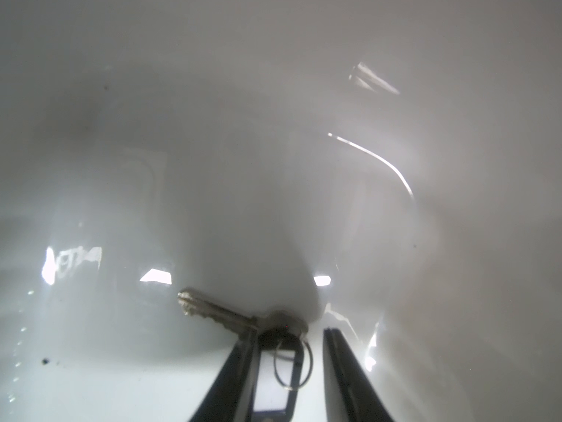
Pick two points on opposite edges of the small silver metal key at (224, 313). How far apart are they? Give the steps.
True span ≈ 5.2 cm
Edge pixels: (179, 302), (305, 333)
Span in the image = √((305 - 179)² + (333 - 302)²) = 130 px
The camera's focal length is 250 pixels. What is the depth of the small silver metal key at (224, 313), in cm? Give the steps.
Distance from the camera = focal length · true span / span in the image = 250 · 5.2 / 130 = 10.0 cm
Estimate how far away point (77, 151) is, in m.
0.075
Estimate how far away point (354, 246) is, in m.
0.102
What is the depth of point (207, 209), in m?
0.087
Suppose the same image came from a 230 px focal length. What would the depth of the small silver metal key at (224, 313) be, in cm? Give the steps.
Distance from the camera = focal length · true span / span in the image = 230 · 5.2 / 130 = 9.2 cm
